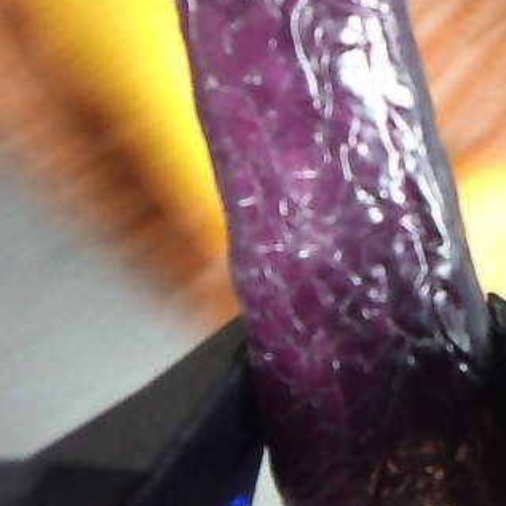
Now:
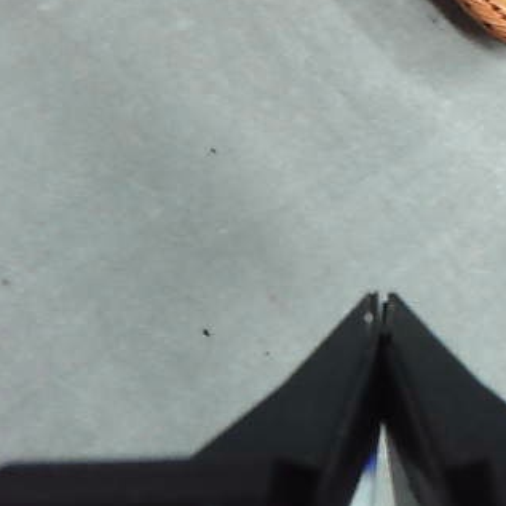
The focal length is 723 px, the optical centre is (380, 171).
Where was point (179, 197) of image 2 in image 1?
out of view
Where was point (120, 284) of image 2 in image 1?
out of view
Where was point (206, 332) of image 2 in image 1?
out of view
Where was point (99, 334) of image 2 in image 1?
out of view
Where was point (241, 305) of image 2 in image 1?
out of view
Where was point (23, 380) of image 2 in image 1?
out of view
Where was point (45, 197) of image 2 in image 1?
out of view
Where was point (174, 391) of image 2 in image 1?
out of view
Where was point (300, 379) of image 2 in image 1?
on the gripper
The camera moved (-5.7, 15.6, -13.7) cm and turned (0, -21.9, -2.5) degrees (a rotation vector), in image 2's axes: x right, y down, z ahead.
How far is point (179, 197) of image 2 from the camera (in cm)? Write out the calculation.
In image 1: out of view, so can't triangulate
Depth by eye ≈ 46.2 cm
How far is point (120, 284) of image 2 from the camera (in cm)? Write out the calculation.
In image 1: out of view, so can't triangulate
Depth by eye ≈ 43.6 cm
